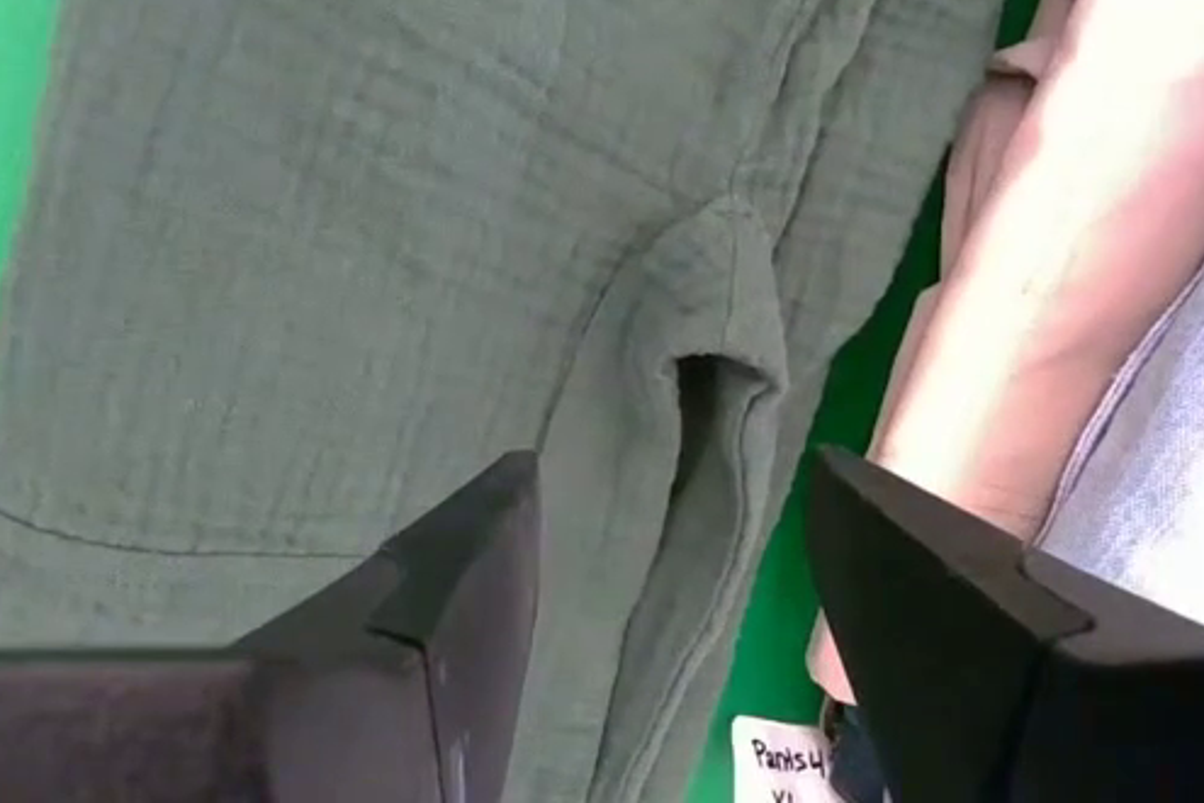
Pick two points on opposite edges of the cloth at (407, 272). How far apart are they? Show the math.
Real span ≈ 20.2 cm
Endpoints: (35, 174), (823, 382)
Span in pixels = √((823 − 35)² + (382 − 174)²) = 815 px
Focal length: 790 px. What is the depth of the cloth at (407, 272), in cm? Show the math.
Depth = focal length × real span ÷ span in pixels = 790 × 20.2 ÷ 815 = 19.6 cm
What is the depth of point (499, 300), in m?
0.200
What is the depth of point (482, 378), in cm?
20.5
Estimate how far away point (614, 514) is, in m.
0.228
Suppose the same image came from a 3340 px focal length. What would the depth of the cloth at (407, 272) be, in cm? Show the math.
Depth = focal length × real span ÷ span in pixels = 3340 × 20.2 ÷ 815 = 82.8 cm
